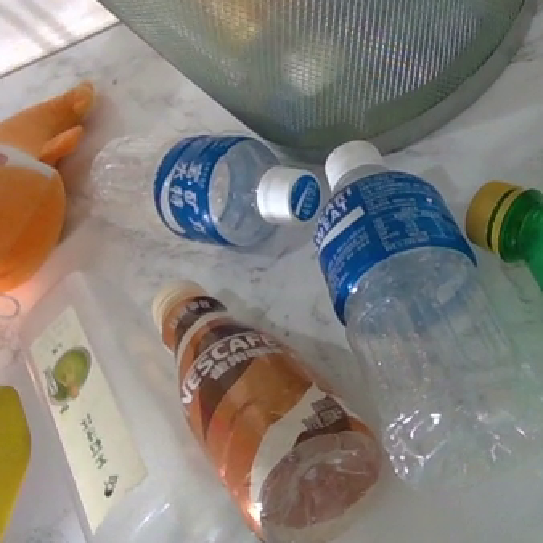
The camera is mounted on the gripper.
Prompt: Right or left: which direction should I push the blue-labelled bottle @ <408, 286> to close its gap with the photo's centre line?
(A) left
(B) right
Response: (A)

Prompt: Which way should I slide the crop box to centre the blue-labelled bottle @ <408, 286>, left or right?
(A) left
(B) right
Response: (B)

